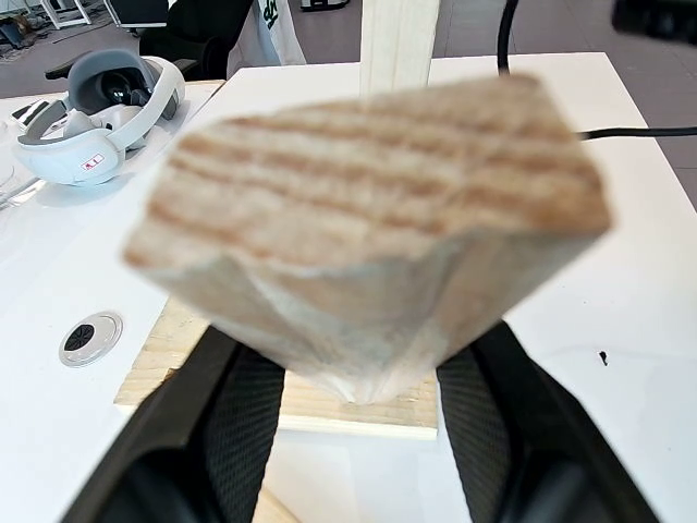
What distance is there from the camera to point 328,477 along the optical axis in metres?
0.218

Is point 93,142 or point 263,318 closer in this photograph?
point 263,318

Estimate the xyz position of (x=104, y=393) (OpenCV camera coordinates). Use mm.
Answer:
(-214, 92, 281)

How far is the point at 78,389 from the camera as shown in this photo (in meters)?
0.286

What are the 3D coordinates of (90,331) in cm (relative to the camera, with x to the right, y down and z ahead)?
(-25.5, 4.5, 31.9)

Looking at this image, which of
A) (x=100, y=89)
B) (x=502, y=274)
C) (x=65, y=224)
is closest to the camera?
(x=502, y=274)

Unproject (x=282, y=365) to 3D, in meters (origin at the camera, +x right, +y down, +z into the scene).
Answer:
(-0.017, 0.019, 0.079)

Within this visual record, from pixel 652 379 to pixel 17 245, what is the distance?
0.693 m

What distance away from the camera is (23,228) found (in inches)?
17.79

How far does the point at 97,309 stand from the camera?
339 mm

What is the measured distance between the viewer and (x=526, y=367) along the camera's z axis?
62mm

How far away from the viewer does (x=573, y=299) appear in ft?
0.919

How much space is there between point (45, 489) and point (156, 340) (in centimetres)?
13.4

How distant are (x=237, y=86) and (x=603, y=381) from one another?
730mm

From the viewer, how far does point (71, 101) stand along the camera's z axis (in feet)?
1.807

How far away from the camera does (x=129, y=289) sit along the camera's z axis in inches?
13.88

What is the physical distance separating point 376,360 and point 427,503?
18.7 centimetres

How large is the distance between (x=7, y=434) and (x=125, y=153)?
1.283 feet

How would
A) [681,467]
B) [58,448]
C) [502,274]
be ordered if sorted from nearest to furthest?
[502,274]
[681,467]
[58,448]

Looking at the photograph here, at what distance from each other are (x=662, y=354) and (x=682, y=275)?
8.9 cm

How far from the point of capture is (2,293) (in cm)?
37.6

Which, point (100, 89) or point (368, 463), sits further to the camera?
point (100, 89)

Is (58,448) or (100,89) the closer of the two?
(58,448)
